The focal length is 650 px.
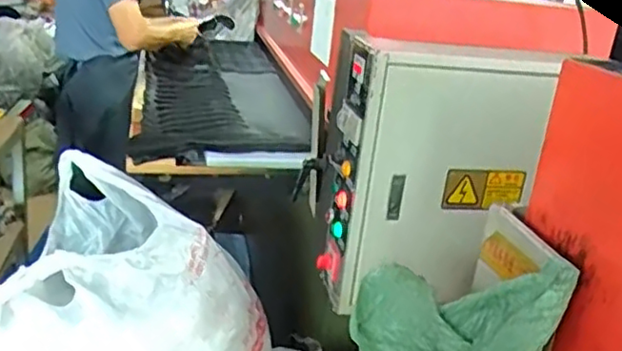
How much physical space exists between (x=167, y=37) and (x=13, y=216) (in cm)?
70.6

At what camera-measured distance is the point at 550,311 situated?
0.64 m

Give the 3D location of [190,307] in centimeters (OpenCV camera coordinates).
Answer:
(-23.5, 25.8, 126.9)

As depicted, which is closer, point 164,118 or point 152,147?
point 152,147

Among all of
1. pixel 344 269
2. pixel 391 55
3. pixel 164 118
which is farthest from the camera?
pixel 164 118

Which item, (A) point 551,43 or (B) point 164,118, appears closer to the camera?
(A) point 551,43

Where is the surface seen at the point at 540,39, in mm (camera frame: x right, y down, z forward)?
(447, -265, 1267)

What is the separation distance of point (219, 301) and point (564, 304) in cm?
82.6

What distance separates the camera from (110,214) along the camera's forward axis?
1.56m

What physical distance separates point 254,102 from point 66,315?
3.613ft

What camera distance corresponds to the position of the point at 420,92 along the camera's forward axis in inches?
42.31

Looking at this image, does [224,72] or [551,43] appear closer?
[551,43]

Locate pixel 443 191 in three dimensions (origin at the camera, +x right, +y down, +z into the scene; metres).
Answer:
(0.235, 0.028, 1.154)

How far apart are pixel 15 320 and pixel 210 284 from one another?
36.4cm

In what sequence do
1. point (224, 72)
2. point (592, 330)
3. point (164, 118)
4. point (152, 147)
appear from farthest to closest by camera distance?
point (224, 72) → point (164, 118) → point (152, 147) → point (592, 330)

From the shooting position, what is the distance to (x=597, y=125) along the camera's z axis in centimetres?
64.4

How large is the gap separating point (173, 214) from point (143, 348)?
36.7 centimetres

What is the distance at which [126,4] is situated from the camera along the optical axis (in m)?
1.82

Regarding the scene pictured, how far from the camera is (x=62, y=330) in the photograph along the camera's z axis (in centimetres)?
121.1

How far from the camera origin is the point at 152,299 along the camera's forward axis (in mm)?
1251

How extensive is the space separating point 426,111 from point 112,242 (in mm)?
877

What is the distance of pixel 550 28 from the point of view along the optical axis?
125.5 cm

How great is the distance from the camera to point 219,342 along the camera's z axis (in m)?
1.29
